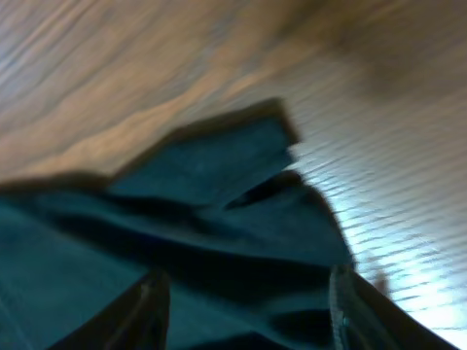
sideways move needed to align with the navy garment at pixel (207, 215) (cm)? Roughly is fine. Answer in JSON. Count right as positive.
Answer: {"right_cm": -2}
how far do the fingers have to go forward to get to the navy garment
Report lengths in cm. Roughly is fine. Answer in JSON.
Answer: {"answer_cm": 8}
